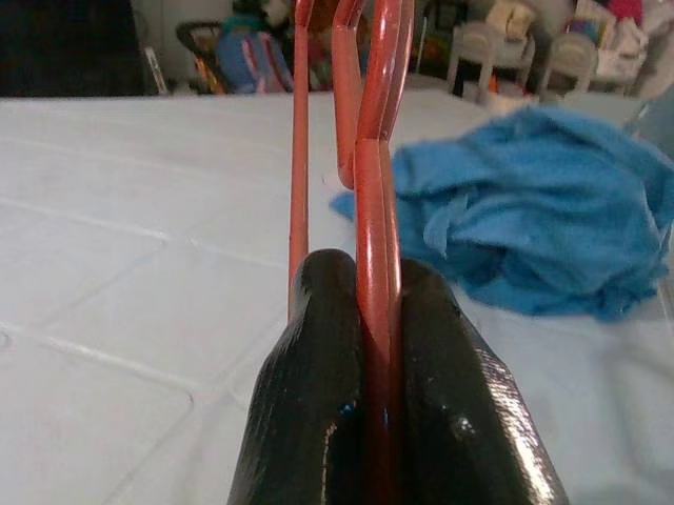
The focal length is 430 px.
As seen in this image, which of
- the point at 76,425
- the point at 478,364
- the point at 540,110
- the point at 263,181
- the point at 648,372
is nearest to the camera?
the point at 478,364

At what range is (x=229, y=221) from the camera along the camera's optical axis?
1.136 feet

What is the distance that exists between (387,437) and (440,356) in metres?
0.015

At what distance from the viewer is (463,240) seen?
10.07 inches

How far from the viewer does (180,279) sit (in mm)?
277

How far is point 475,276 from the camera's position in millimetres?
272

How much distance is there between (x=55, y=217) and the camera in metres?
0.335

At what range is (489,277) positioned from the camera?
269 millimetres

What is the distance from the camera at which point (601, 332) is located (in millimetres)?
258

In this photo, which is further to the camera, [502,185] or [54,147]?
[54,147]

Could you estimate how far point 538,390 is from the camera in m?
0.217

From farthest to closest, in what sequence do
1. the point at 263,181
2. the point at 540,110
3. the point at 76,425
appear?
the point at 263,181 > the point at 540,110 > the point at 76,425

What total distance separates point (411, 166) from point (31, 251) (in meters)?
0.270

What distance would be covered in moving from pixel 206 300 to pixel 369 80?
8.12 inches

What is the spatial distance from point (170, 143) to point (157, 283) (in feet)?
0.910

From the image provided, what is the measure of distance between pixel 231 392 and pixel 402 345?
6.21 inches

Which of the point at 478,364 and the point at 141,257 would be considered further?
the point at 141,257

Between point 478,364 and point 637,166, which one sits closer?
point 478,364

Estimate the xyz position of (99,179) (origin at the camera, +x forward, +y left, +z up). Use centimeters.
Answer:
(39.9, 22.8, 6.9)

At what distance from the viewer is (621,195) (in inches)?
8.95

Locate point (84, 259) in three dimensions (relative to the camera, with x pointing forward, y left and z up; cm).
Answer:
(28.9, 17.5, -0.5)

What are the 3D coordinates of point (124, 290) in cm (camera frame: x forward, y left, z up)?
(26.4, 13.5, -2.4)

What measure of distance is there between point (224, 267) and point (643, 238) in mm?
250
